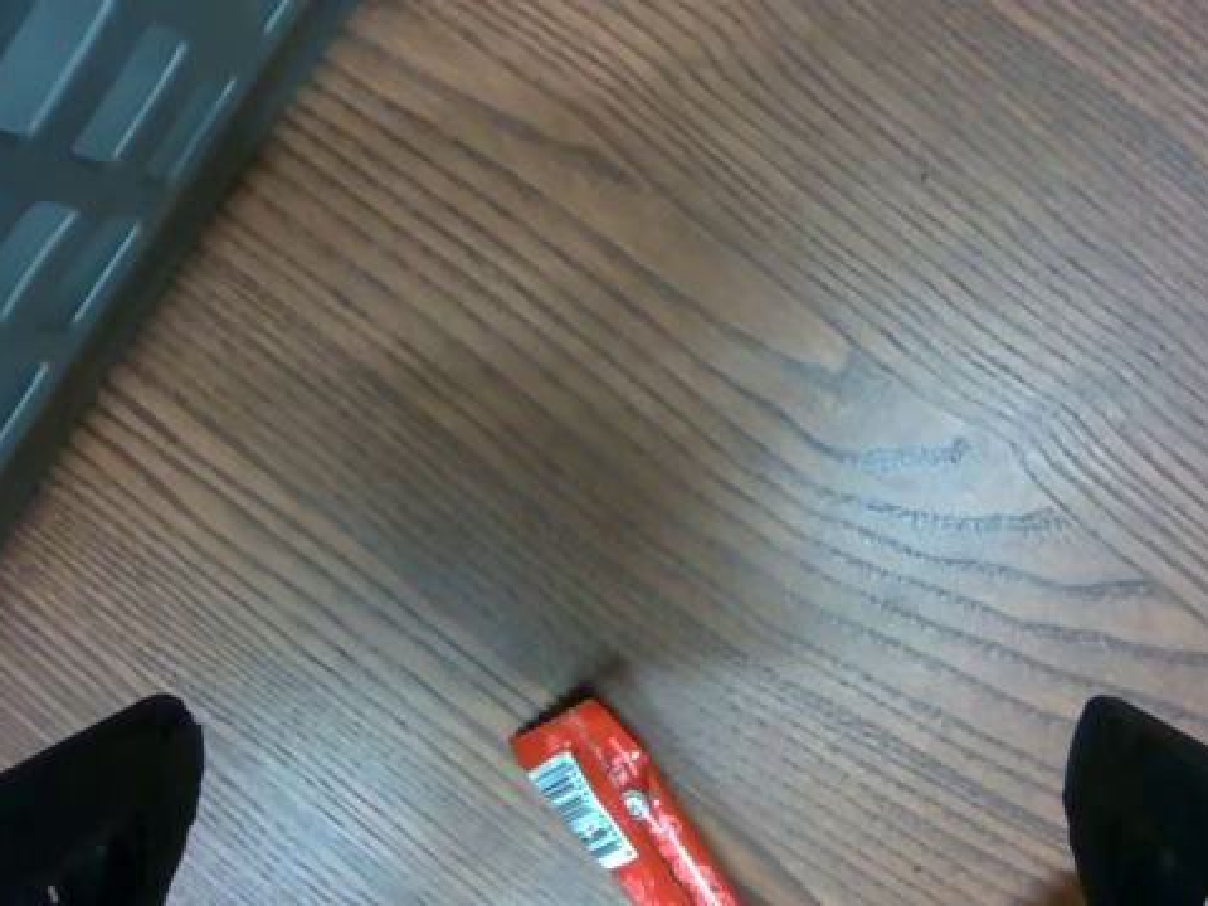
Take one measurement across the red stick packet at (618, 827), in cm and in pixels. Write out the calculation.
Real span ≈ 2.6 cm
Endpoints: (591, 850), (665, 789)
Span in the image = √((665 − 591)² + (850 − 789)²) = 96 px
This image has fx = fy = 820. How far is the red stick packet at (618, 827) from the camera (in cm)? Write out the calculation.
Depth = focal length × real span ÷ span in the image = 820 × 2.6 ÷ 96 = 22.2 cm
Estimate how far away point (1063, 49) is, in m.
0.21
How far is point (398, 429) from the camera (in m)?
0.22
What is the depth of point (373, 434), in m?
0.22
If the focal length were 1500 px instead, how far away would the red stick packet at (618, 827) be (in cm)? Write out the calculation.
Depth = focal length × real span ÷ span in the image = 1500 × 2.6 ÷ 96 = 40.6 cm
